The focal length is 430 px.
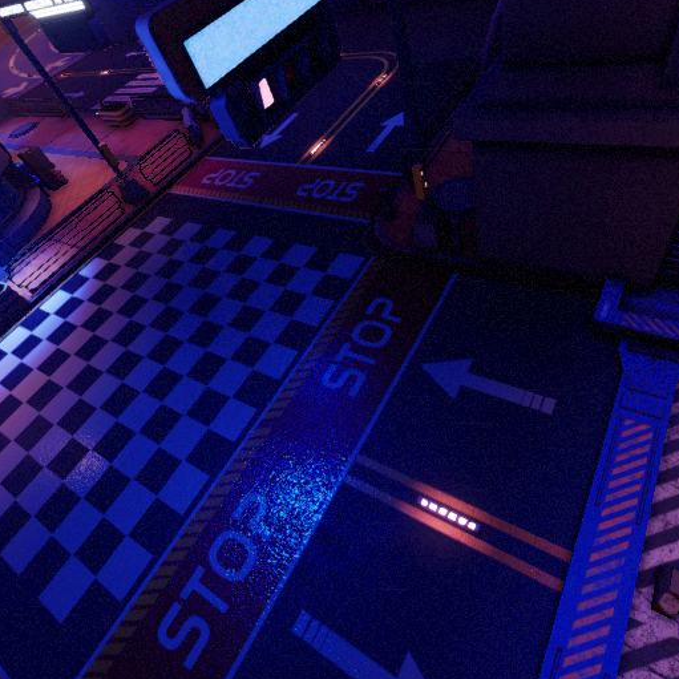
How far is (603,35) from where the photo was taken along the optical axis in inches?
257

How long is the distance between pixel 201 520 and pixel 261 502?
1349 millimetres

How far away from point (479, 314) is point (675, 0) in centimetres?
622

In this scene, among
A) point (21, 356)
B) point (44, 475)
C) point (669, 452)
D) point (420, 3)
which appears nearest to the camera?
point (669, 452)

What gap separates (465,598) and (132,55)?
1778 inches

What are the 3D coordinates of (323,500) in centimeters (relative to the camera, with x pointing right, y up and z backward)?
(-30, -324, -856)

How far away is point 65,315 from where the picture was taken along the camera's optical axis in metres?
15.3

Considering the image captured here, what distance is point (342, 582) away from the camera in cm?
755

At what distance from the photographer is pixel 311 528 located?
829cm

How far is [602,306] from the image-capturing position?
350 inches

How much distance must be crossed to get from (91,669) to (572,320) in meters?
11.8

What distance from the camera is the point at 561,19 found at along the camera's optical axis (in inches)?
262

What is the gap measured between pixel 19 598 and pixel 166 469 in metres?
3.71

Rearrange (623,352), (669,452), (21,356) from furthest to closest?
(21,356) → (623,352) → (669,452)

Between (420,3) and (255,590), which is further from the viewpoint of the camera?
(420,3)

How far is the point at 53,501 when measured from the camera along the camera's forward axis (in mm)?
10509

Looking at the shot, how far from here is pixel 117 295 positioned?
49.7ft

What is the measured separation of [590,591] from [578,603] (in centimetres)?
27

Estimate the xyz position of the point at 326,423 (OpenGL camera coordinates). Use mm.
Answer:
(-276, -1900, -9626)

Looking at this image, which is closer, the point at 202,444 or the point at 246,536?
the point at 246,536

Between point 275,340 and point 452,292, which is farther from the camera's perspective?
point 275,340

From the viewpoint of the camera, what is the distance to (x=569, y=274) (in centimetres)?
980

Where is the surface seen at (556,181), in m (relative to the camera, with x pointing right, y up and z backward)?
(4.32, 3.13, -8.27)
